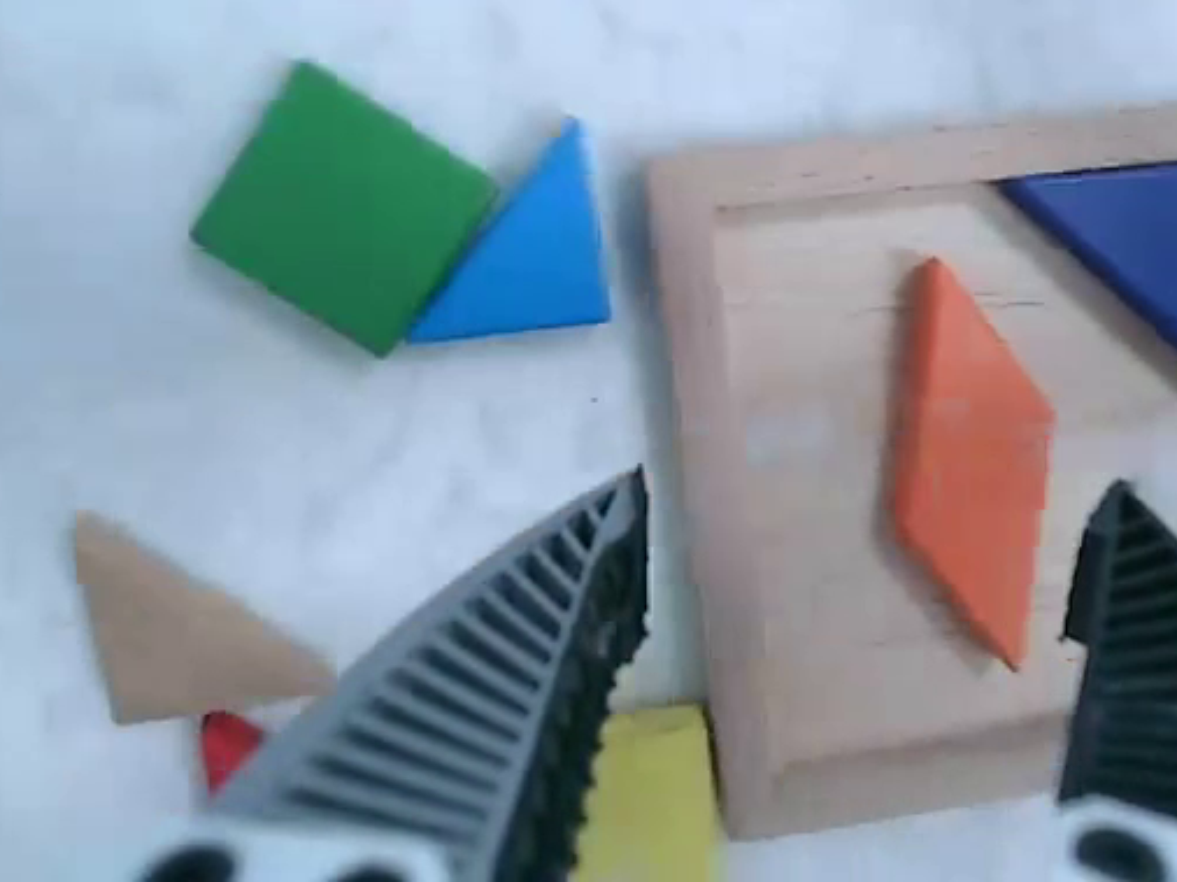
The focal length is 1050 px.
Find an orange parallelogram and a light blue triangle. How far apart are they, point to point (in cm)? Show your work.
Orange parallelogram: pixel (973, 457), depth ≈ 18.8 cm
Light blue triangle: pixel (524, 254), depth ≈ 17.2 cm
Difference in the image plane ≈ 8.5 cm
Depth difference = 18.8 − 17.2 = 1.6 cm
Straight-line distance = √(difference in the image plane² + depth difference²) = √(8.5² + 1.6²) = 8.6 cm
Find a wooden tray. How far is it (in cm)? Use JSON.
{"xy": [680, 347], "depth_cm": 18.4}
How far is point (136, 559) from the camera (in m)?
0.17
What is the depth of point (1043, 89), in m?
0.19
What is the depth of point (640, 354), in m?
0.18
